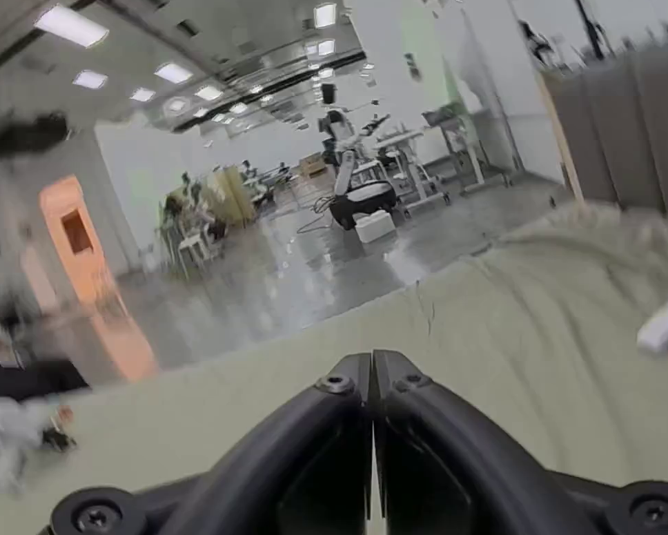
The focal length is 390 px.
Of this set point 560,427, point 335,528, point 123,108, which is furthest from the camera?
point 123,108

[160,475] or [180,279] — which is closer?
[160,475]

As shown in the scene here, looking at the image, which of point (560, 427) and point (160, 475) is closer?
point (560, 427)

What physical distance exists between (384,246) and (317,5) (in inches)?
217.24

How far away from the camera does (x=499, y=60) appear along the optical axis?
8.187ft

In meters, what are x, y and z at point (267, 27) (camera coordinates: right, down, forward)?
(-1.456, -4.677, 6.736)

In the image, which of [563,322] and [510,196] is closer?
[563,322]

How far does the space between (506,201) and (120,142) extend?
20.802ft

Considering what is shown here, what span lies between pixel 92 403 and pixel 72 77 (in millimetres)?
7442

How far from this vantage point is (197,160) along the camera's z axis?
7044 mm

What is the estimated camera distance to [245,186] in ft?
22.112

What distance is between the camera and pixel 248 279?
3.729m

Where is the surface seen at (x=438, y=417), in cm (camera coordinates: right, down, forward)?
(2.1, 3.2, 7.7)

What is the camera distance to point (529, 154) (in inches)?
110.44

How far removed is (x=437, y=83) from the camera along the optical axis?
3512 mm

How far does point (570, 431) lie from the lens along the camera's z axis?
1.281ft

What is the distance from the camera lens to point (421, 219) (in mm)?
3472

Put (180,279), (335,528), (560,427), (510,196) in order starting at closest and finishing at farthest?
(335,528) → (560,427) → (510,196) → (180,279)

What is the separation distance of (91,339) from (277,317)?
2.327 meters

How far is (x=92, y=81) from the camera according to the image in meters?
6.016

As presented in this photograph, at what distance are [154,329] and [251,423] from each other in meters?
2.918

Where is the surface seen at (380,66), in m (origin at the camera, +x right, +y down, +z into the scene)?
(0.654, -2.948, 5.228)
